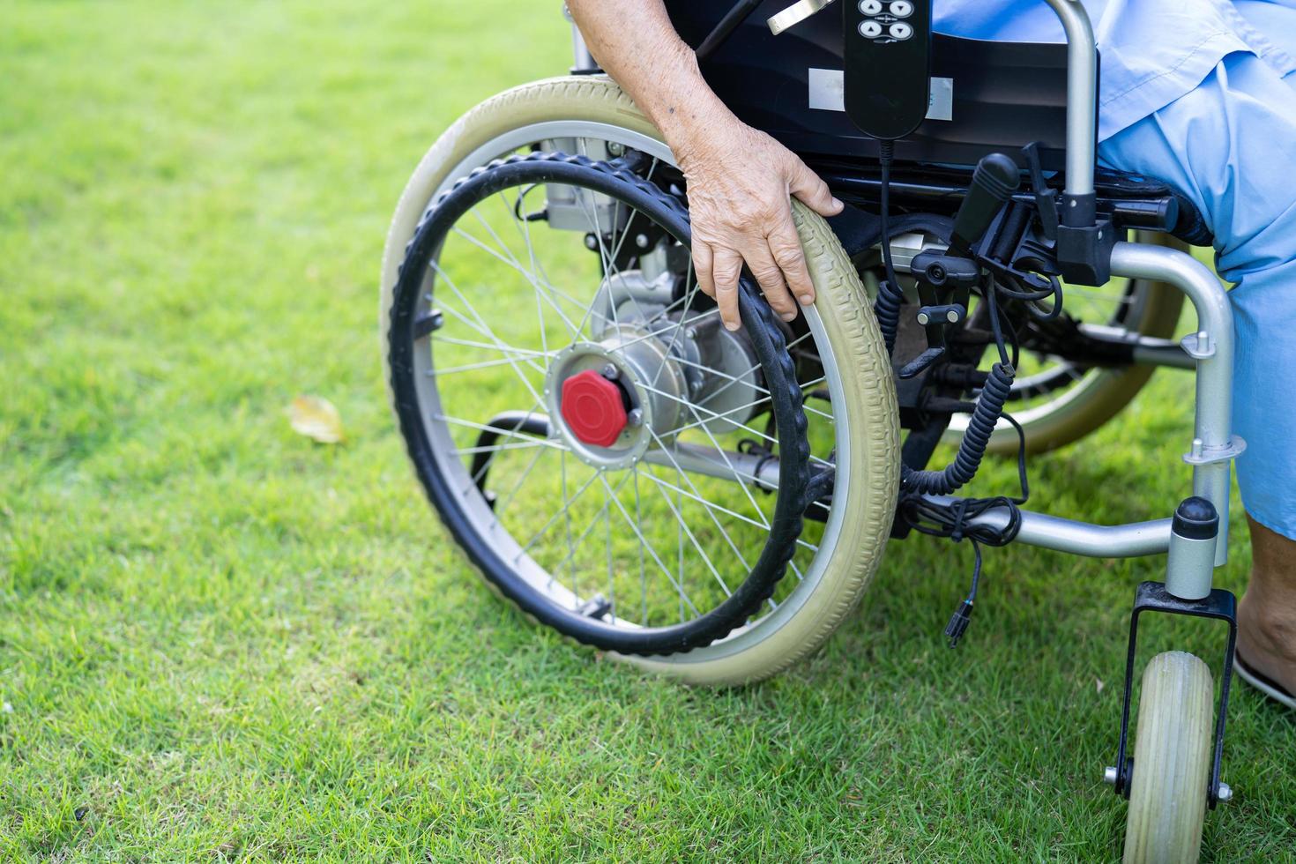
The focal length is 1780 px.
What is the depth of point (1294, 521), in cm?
149.1
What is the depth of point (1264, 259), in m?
1.446
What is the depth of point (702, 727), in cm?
169.8
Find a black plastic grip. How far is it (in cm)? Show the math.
Location: (984, 200)
Endpoints: (956, 251), (1007, 157)
Apparent size = √((1007 - 956)² + (251 - 157)²) = 107 px
Real size ≈ 8.7 cm
Depth = focal length × real size / apparent size = 1780 × 8.7 / 107 = 144.7 cm
